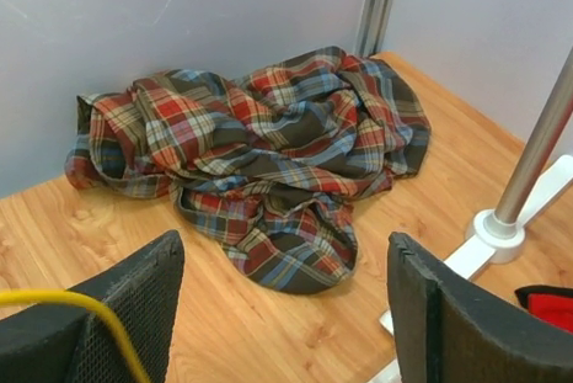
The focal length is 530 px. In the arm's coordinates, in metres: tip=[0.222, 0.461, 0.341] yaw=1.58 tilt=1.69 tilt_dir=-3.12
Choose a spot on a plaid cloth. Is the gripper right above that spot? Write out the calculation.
Plaid cloth: at (284, 142)
Where the gripper would land: below the image
Gap right in the image ~ 0.006 m
Gap up in the image ~ 0.349 m
Image right, in the arm's axes = (cos(yaw), sin(yaw)) = (cos(1.58), sin(1.58)) = (-0.009, 1.000)
Image up, in the arm's axes = (-sin(yaw), cos(yaw)) = (-1.000, -0.009)
Move = gap right * image right + gap up * image up = 0.006 * (-0.009, 1.000) + 0.349 * (-1.000, -0.009) = (-0.349, 0.003) m
Target = tip + move = (0.222, 0.461) + (-0.349, 0.003) = (-0.127, 0.464) m
Distance to move = sqrt((-0.349)**2 + 0.003**2) = 0.349 m
Lined up (within 0.02 m)? 0.349 >= 0.02, so no
